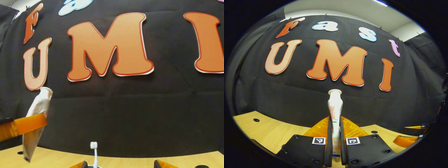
**Question:** Compared with the spot at (x=37, y=27), is the spot at (x=102, y=12) farther from the camera?
1. No
2. Yes
**Answer:** 1

**Question:** Compared with the spot at (x=11, y=83), is the spot at (x=63, y=86) farther from the camera?
1. Yes
2. No
**Answer:** 2

**Question:** Compared with the spot at (x=188, y=65), is the spot at (x=99, y=96) farther from the camera?
1. Yes
2. No
**Answer:** 1

**Question:** How far does the spot at (x=89, y=26) lie from the point of view of this shot?
1. 856 millimetres
2. 345 millimetres
3. 543 millimetres
**Answer:** 3

**Question:** For the log: distance between the spot at (x=102, y=12) and the spot at (x=99, y=96)?
1. 858 millimetres
2. 429 millimetres
**Answer:** 2

**Question:** Not the pixel distance, the real one: how far is the spot at (x=188, y=65) from the spot at (x=63, y=86)?
1. 774 millimetres
2. 1162 millimetres
3. 516 millimetres
4. 1744 millimetres
**Answer:** 3

**Question:** What is the true 3D distance from the spot at (x=37, y=27) to the spot at (x=11, y=83)?
1. 4395 millimetres
2. 455 millimetres
3. 969 millimetres
4. 2064 millimetres
**Answer:** 2

